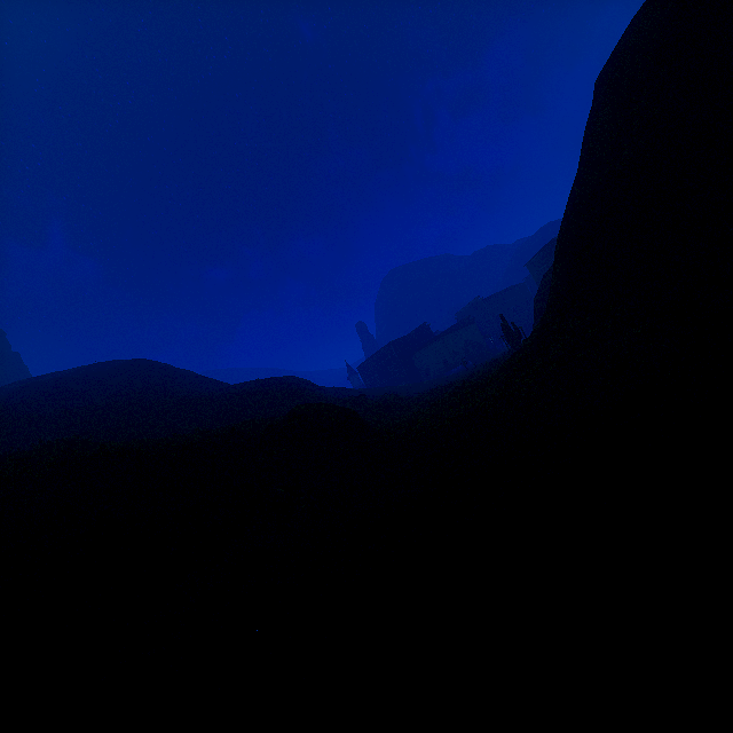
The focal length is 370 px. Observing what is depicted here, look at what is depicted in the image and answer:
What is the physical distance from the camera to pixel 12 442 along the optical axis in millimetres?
27000

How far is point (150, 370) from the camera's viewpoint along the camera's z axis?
45938 mm

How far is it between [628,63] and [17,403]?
5068 cm

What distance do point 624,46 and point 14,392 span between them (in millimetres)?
58772

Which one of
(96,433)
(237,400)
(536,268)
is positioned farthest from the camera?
(536,268)

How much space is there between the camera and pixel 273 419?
2327cm

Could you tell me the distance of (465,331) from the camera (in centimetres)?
6969

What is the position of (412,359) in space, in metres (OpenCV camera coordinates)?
(9.42, -1.51, 74.44)

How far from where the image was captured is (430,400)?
29703 millimetres

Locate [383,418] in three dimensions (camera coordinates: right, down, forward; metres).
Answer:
(1.20, 3.77, 26.53)

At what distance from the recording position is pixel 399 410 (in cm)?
3022

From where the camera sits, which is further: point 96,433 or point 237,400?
point 237,400

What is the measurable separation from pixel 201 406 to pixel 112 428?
7.84 m

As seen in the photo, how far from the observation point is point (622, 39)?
15875 mm

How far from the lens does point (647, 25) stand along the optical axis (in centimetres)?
1380

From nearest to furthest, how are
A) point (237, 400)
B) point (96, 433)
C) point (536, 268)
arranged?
point (96, 433)
point (237, 400)
point (536, 268)

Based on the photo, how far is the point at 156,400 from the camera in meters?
36.3

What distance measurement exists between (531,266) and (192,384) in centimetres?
5405

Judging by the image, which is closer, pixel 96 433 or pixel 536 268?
pixel 96 433

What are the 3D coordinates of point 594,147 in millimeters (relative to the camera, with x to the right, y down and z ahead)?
(9322, -8949, 14953)

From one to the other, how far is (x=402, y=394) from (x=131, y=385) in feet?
105

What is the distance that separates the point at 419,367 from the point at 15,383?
6238 cm
